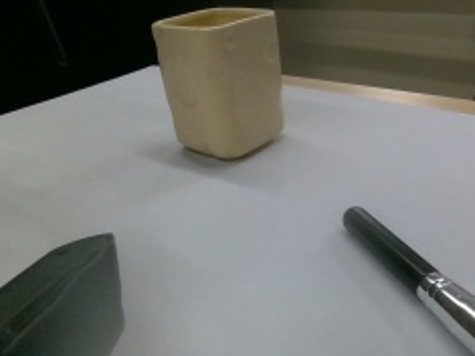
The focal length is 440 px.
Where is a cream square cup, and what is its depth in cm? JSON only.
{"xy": [217, 43], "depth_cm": 31.8}
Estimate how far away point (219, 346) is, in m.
0.208
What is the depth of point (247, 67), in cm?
34.3
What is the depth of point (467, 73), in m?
1.419
